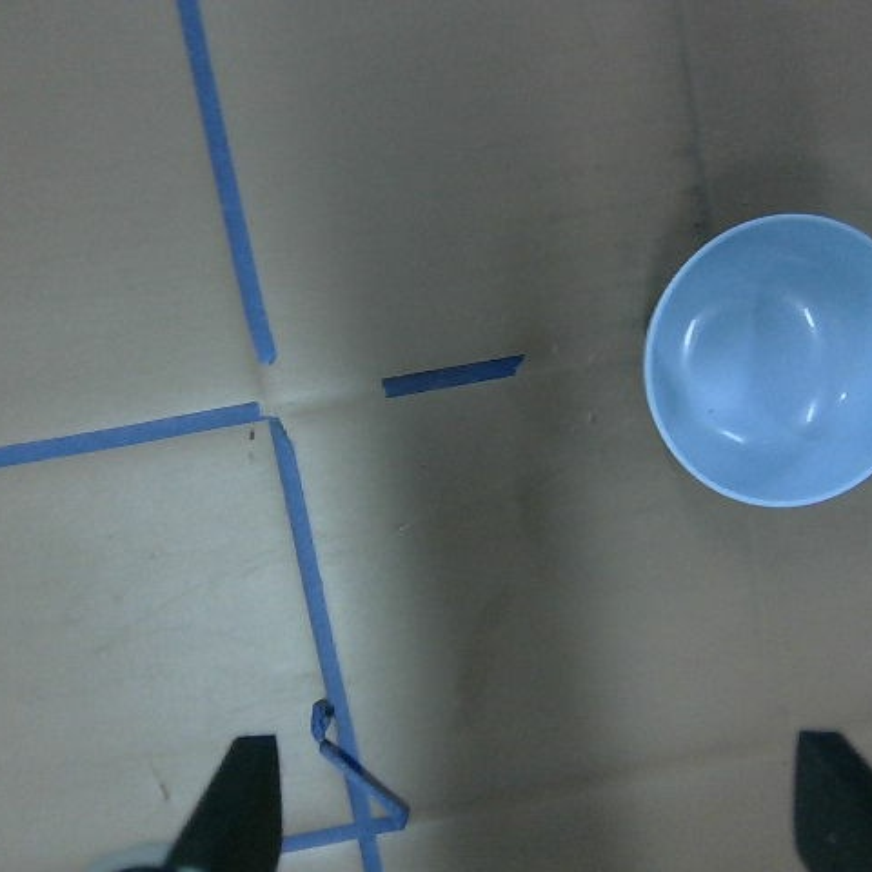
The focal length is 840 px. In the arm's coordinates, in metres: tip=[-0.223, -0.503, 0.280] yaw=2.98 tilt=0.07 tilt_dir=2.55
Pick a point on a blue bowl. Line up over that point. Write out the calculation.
Blue bowl: pixel (785, 364)
Spot straight below the gripper: (468, 478)
Offset right in the image ~ 0.164 m
Offset up in the image ~ 0.057 m
Image right, in the arm's axes = (cos(yaw), sin(yaw)) = (cos(2.98), sin(2.98)) = (-0.987, 0.161)
Image up, in the arm's axes = (-sin(yaw), cos(yaw)) = (-0.161, -0.987)
Move = offset right * image right + offset up * image up = 0.164 * (-0.987, 0.161) + 0.057 * (-0.161, -0.987) = (-0.171, -0.030) m
Target = tip + move = (-0.223, -0.503) + (-0.171, -0.030) = (-0.394, -0.533) m
Length of the move = sqrt((-0.171)**2 + (-0.030)**2) = 0.174 m
Lined up before the move (within 0.02 m)? 0.174 >= 0.02, so no
